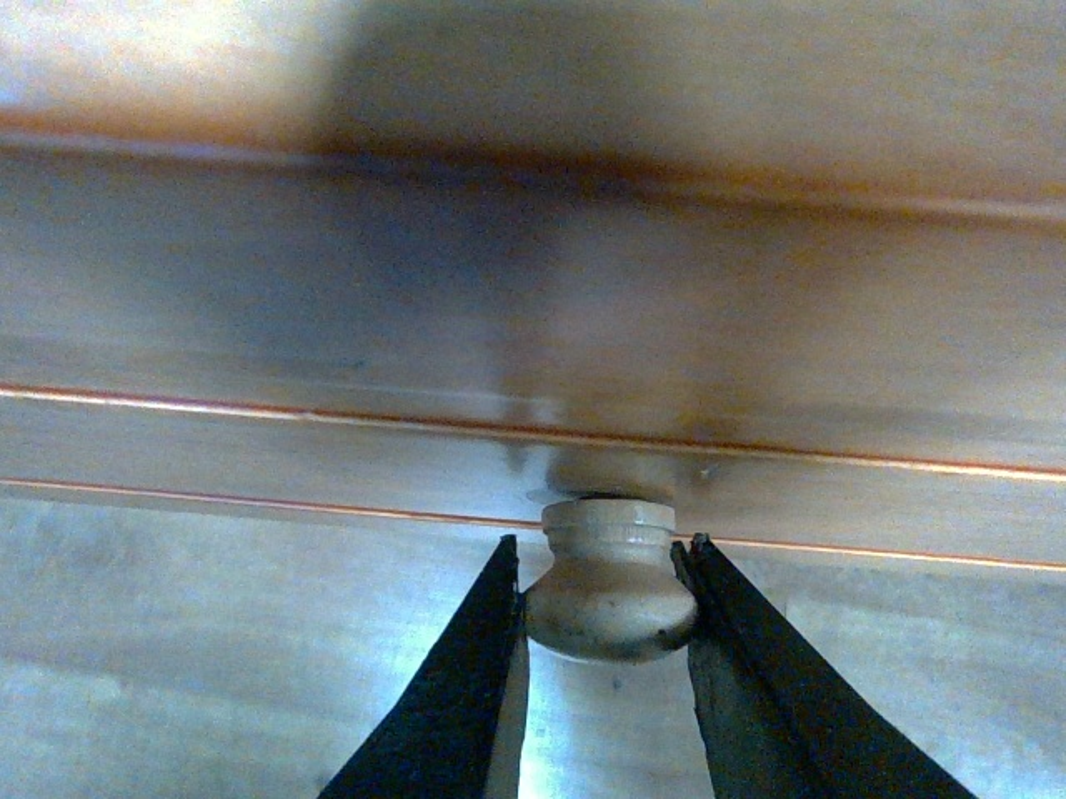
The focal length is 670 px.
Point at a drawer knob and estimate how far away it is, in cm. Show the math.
Location: (612, 583)
Opposite edges: (611, 498), (611, 661)
Size in pixels = 661 - 498 = 163 px
Physical size ≈ 2.0 cm
Depth = focal length × physical size / size in pixels = 670 × 2.0 / 163 = 8.2 cm
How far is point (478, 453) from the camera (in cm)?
8.5
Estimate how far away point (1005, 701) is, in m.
0.38
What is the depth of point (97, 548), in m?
0.41
